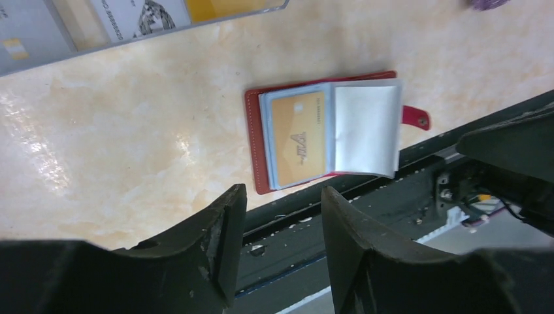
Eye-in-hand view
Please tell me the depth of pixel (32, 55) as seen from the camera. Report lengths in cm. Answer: 18.3 cm.
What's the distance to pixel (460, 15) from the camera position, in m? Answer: 0.301 m.
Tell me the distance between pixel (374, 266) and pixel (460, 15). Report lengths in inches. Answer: 13.6 in.
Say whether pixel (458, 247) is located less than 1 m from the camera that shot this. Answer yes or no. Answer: Yes.
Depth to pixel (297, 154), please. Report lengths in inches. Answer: 10.8 in.
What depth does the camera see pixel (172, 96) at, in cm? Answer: 22.6 cm.
